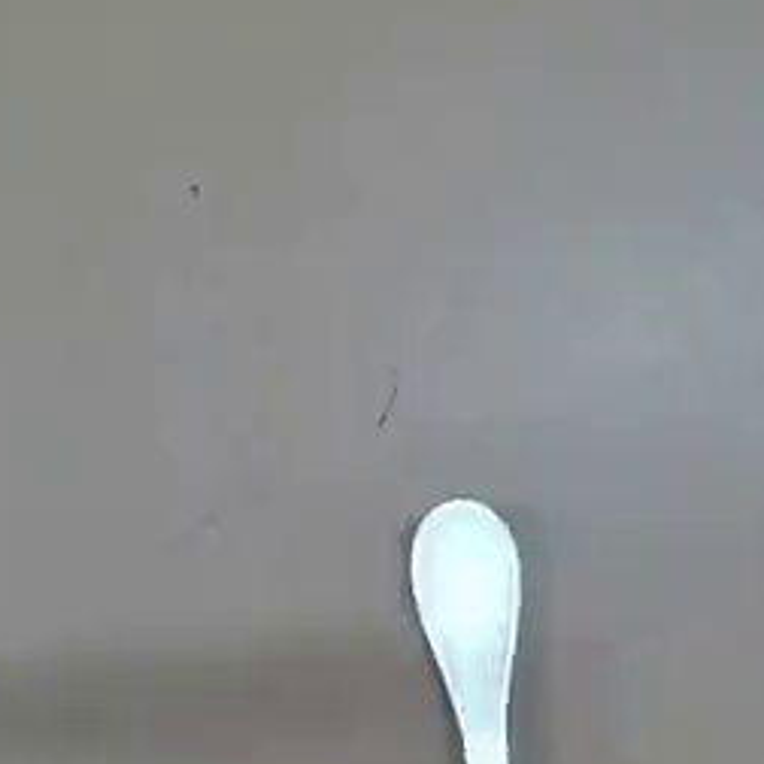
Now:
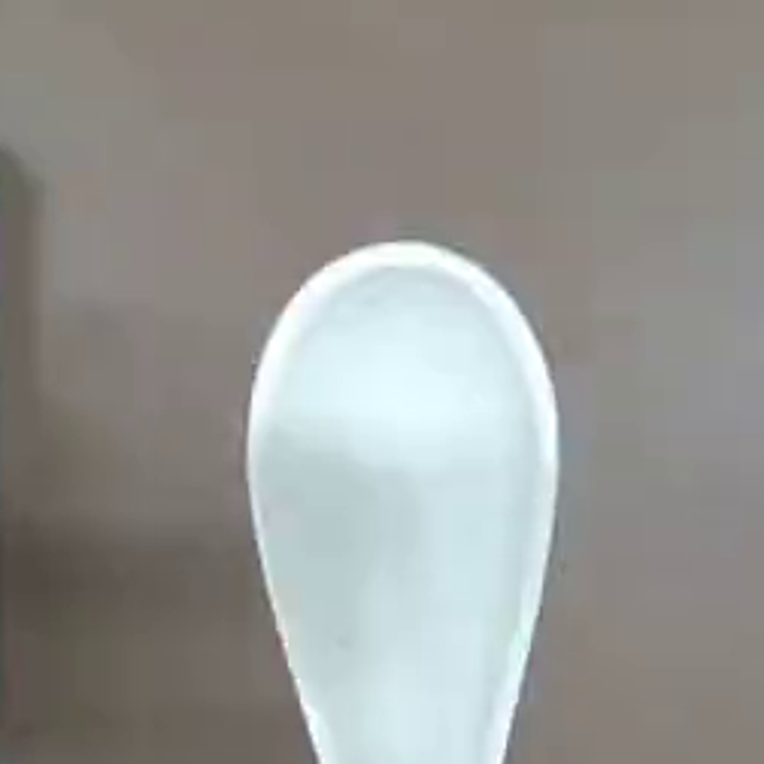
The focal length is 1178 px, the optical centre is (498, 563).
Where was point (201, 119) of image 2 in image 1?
out of view
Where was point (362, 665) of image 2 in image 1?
moved
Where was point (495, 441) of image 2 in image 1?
moved
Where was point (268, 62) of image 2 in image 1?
out of view
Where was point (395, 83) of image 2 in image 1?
out of view
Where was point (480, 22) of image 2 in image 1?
out of view
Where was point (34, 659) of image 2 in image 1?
out of view
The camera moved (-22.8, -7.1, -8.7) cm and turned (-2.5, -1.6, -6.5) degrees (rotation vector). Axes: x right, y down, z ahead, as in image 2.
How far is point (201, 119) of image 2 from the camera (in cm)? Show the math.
Same point in image 1: out of view, so can't triangulate
Depth by eye ≈ 47.6 cm
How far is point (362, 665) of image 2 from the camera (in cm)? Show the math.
Same point in image 1: it moved, so can't triangulate
Depth by eye ≈ 14.1 cm
